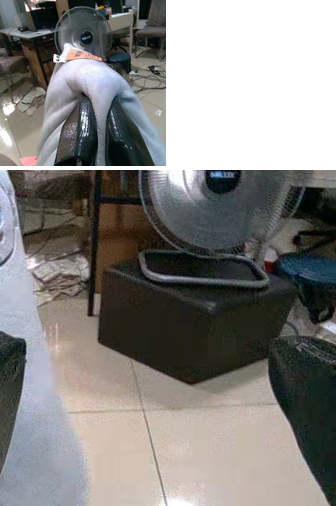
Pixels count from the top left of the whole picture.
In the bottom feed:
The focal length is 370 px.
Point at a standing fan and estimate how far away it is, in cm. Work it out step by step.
Pixel: (220, 183)
Endpoints: (140, 196), (300, 196)
Size in pixels = 300 − 140 = 160 px
Actual size ≈ 41.4 cm
Depth = focal length × actual size ÷ size in pixels = 370 × 41.4 ÷ 160 = 95.7 cm
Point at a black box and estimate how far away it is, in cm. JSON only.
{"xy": [198, 322], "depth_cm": 97.3}
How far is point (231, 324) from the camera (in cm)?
100.1
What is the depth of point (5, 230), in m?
0.27
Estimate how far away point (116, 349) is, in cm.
119.9
